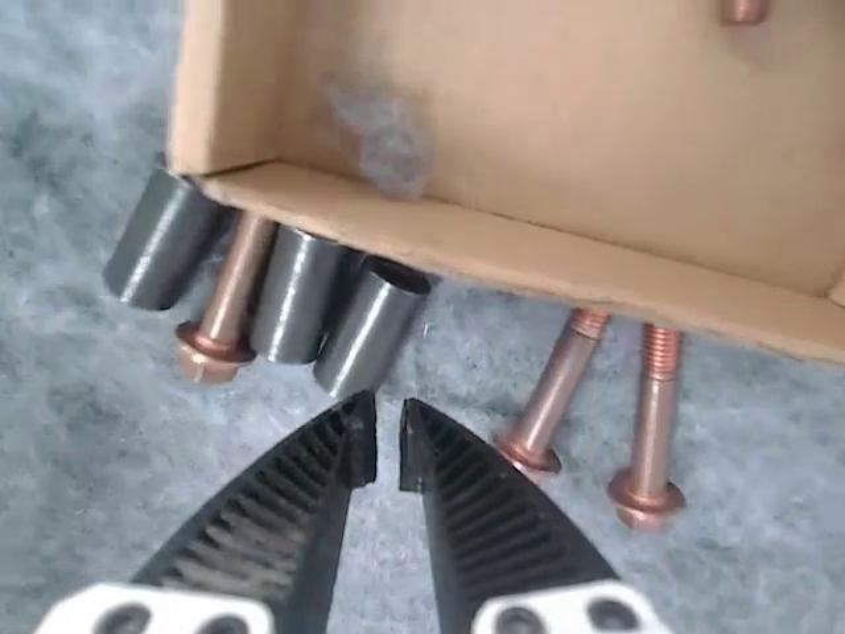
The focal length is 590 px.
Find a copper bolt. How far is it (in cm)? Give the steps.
Pixel: (226, 311)
Edges: (196, 377), (271, 241)
Size in pixels = √((271 − 196)² + (377 − 241)²) = 155 px
True size ≈ 4.1 cm
Distance = focal length × true size / size in pixels = 590 × 4.1 / 155 = 15.6 cm
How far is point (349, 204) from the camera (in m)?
0.132
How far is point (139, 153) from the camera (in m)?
0.154
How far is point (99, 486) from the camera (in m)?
0.194
